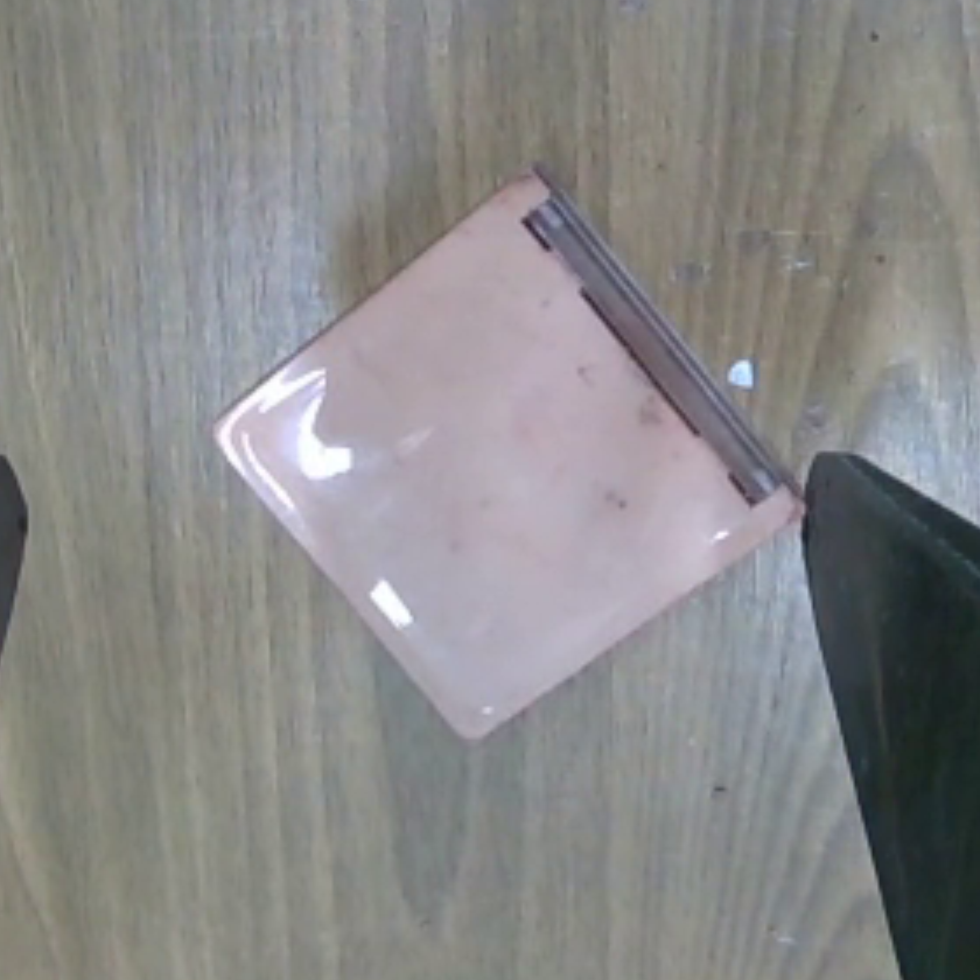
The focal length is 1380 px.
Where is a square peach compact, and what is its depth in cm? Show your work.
Location: (502, 456)
Edges: (371, 294), (635, 624)
Size in pixels = √((635 - 371)² + (624 - 294)²) = 423 px
True size ≈ 6.5 cm
Distance = focal length · true size / size in pixels = 1380 · 6.5 / 423 = 21.2 cm
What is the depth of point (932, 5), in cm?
20.0
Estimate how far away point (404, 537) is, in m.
0.215
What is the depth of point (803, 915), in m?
0.231
